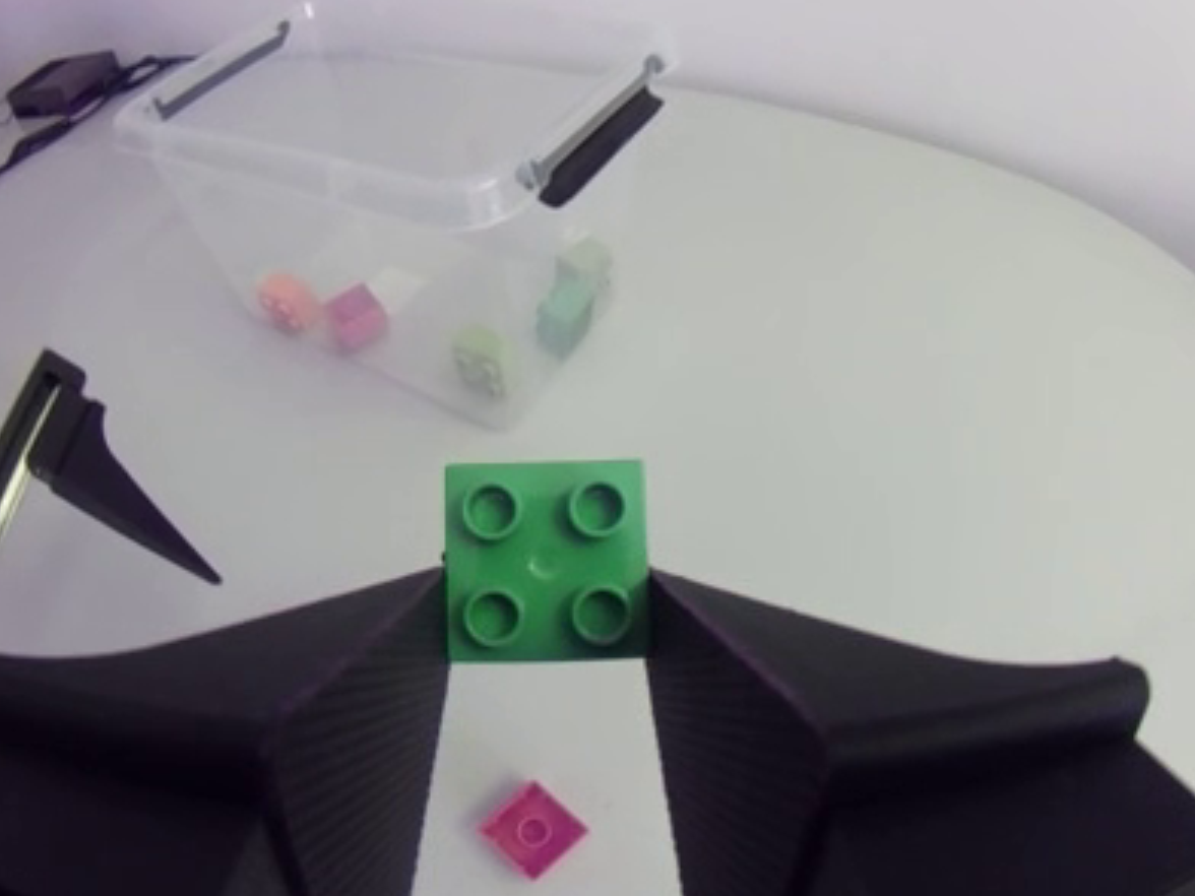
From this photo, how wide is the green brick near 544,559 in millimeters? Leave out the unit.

33

